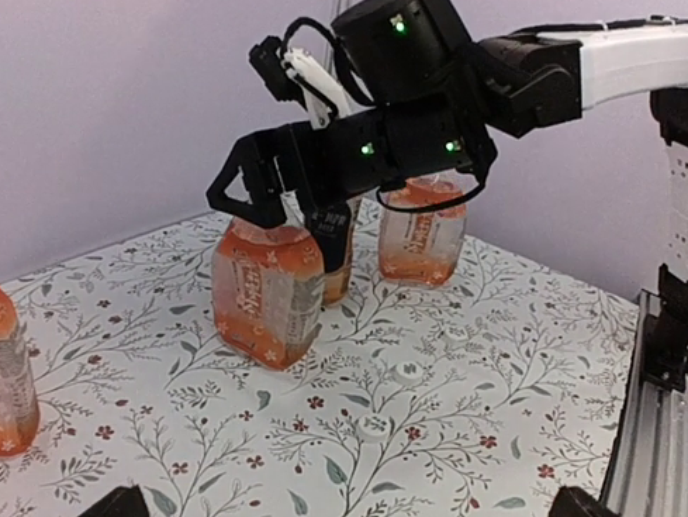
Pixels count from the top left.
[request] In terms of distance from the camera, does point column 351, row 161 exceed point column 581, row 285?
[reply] Nope
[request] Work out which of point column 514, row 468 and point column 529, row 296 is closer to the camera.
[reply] Point column 514, row 468
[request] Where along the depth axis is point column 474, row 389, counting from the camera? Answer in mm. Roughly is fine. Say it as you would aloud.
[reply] Four hundred eighty-three millimetres
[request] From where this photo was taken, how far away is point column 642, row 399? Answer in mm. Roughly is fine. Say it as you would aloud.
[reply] Four hundred eighty-seven millimetres
